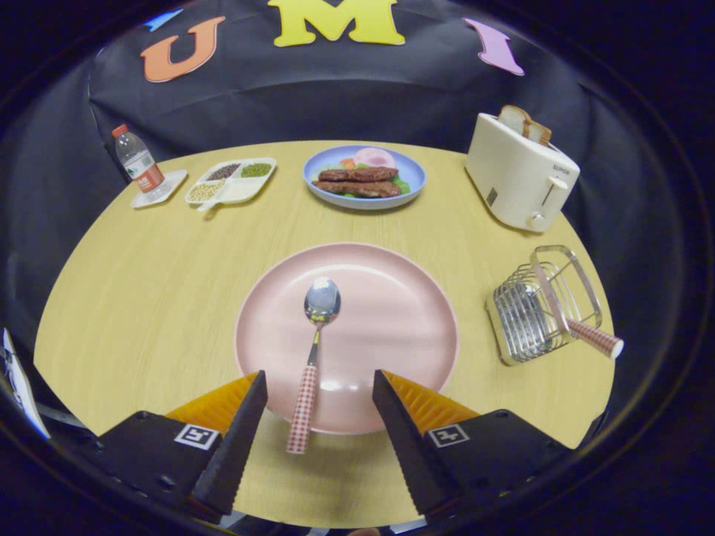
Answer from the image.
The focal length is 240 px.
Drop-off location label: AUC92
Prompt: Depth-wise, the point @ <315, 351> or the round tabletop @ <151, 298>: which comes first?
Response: It looks like the point @ <315, 351> is nearer.

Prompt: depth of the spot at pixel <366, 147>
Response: 42.0 cm or so.

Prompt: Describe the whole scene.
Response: A light wood-coloured table stands in front of a dark cloth backdrop with colourful letters on it. In the middle is a pink plate with a spoon resting on it, and around it are a bottle, a divided white dish, a blue dish of food, a white toaster with bread and a wire basket holding a utensil. The two fingers of a gripper show at the bottom of the view.

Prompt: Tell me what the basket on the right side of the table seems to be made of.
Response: It seems to be made of metal wire.

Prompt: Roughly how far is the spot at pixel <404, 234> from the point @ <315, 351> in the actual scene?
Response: Roughly 20.2 cm in a straight line.

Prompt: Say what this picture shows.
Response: A two-fingered gripper reaches over a light wooden table set with a spoon on a pink plate, a dish of food, a toaster, a wire basket and a bottle.

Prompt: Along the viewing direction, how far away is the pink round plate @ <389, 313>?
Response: 23.0 cm.

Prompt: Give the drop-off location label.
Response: The drop-off location label is AUC92.

